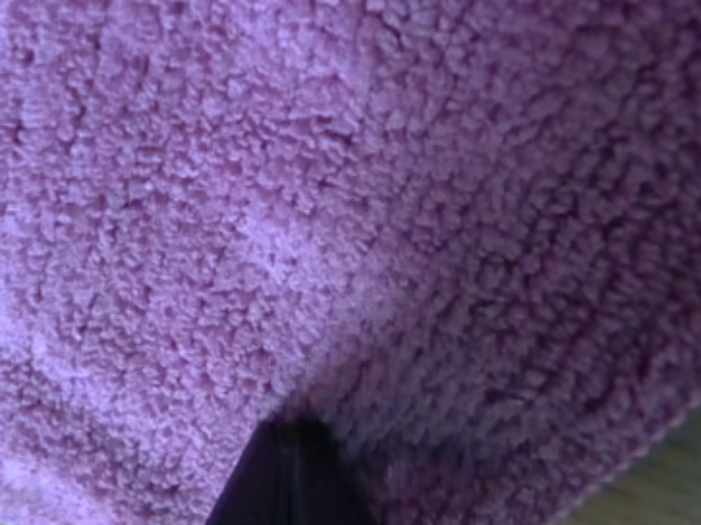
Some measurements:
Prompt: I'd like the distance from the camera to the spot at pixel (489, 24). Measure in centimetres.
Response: 6.5 cm

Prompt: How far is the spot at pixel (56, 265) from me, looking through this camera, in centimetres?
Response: 8.8 cm

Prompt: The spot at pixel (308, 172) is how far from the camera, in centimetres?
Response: 7.5 cm

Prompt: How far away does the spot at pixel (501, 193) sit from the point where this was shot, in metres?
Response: 0.072 m

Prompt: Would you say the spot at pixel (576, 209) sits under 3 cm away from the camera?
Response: Nope

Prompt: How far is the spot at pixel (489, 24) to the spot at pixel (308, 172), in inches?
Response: 1.0 in

